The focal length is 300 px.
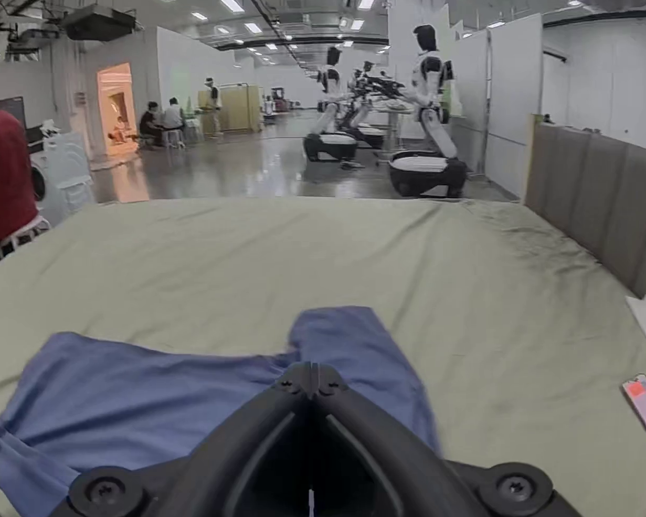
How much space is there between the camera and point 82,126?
5.517 m

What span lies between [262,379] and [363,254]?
0.415 m

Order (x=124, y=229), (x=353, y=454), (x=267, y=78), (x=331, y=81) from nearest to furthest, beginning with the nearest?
(x=353, y=454), (x=124, y=229), (x=331, y=81), (x=267, y=78)

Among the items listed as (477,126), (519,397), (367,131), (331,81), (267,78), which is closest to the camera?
(519,397)

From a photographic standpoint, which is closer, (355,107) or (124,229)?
(124,229)

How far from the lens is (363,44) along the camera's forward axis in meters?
6.324

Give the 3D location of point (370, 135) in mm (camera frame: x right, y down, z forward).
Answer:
(820, -2074, 4761)

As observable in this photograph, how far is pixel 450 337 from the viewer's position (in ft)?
1.525

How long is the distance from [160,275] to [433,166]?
2.412 meters

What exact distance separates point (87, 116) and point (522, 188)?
898.5 cm

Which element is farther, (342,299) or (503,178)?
(503,178)

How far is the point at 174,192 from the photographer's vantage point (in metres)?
3.137

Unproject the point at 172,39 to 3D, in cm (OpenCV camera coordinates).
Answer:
(-372.0, -545.1, 549.2)

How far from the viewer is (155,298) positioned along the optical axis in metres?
0.550

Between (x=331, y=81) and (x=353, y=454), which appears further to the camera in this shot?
(x=331, y=81)

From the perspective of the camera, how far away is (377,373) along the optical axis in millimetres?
404

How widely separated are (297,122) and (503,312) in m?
7.156

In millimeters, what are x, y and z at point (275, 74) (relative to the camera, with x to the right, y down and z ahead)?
(-1163, -4598, 6503)

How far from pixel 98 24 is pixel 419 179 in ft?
23.936

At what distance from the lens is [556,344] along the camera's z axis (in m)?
0.419

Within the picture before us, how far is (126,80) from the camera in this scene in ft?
18.207

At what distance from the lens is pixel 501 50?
2226 mm

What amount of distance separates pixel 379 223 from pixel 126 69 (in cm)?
816.3
